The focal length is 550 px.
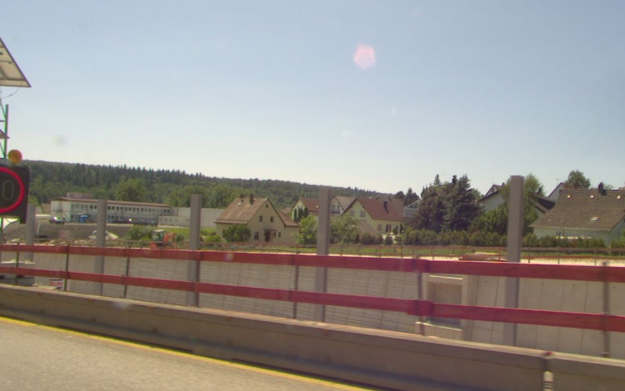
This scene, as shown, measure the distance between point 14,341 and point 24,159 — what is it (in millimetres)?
10432

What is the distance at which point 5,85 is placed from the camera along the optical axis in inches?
698

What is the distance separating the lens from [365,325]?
1484 inches

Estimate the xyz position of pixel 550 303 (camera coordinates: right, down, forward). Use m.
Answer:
(13.75, 6.02, 29.77)

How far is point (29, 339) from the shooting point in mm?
8009

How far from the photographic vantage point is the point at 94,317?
8.41 metres

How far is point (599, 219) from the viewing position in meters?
58.8

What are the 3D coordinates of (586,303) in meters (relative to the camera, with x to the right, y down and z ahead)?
(15.35, 5.80, 28.48)

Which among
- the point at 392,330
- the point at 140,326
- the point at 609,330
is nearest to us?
the point at 140,326

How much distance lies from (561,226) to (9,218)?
56022mm

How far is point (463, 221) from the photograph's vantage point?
76.3 metres

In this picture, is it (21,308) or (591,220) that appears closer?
(21,308)

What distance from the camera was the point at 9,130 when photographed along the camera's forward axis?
55.4 ft

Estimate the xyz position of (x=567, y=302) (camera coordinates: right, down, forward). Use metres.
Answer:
(14.56, 5.86, 29.14)

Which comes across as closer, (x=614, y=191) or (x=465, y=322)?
(x=465, y=322)

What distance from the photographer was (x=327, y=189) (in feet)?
45.2

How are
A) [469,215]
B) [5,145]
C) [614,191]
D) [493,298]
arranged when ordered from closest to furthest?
[5,145]
[493,298]
[614,191]
[469,215]

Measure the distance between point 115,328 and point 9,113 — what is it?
1116 cm

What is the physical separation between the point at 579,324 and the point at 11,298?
2748cm

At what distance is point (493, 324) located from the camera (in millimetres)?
31639

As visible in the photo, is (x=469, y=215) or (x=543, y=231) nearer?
(x=543, y=231)

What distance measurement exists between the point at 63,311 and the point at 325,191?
21.2 feet

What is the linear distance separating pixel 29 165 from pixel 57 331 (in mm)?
9951
